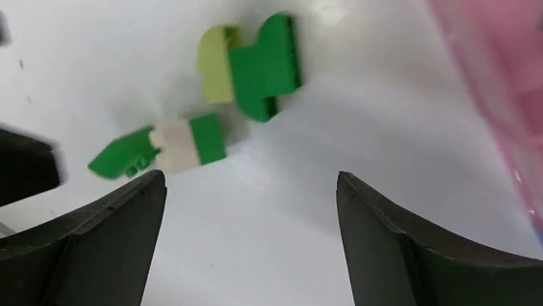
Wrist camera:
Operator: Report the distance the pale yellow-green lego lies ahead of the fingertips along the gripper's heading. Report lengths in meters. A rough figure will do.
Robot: ~0.11 m
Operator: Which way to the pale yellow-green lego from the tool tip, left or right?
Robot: left
